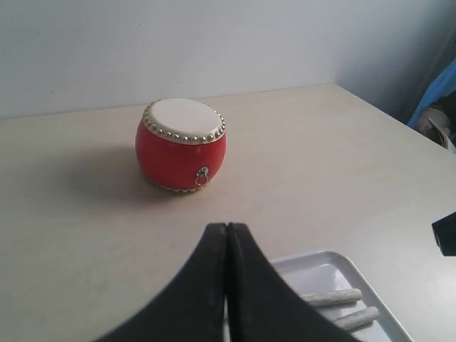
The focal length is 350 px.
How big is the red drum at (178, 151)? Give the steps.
Real size: about 14.6 cm
Edges: (171, 189), (189, 99)
Size in pixels = sqrt((189 - 171)^2 + (189 - 99)^2) = 92 px
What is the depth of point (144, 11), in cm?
62.1
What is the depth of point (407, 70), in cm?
122.5
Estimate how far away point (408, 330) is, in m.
0.416
